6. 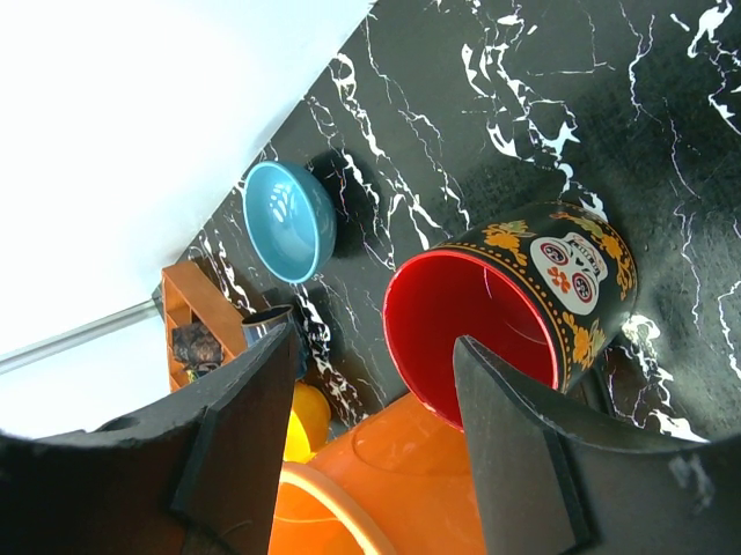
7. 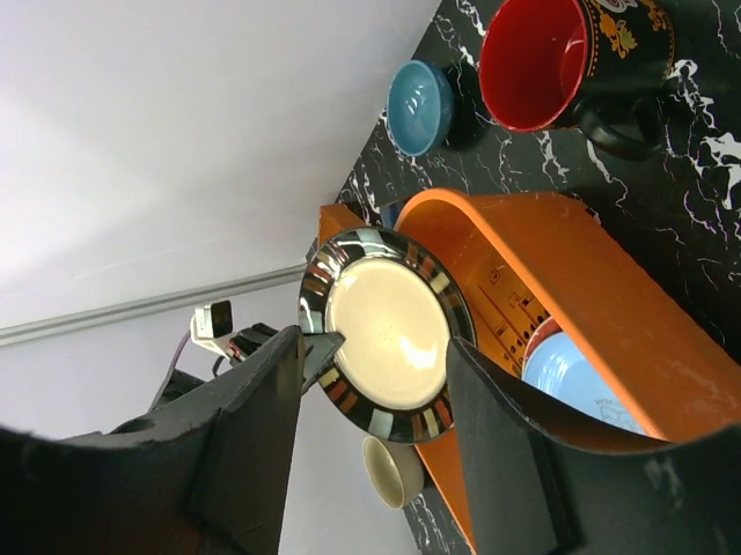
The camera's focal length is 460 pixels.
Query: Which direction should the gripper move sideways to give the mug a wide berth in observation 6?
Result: left
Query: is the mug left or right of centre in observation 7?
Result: right
